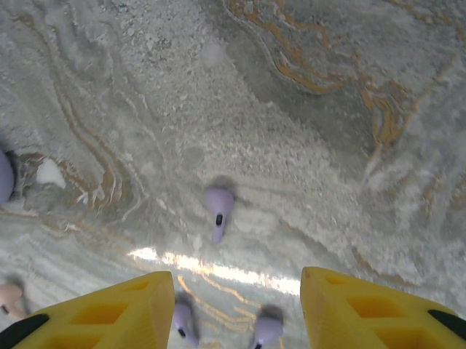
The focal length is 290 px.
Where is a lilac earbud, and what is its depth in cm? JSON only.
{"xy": [219, 199], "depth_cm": 15.7}
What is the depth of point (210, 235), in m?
0.168
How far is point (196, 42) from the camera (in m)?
0.148
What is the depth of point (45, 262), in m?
0.195
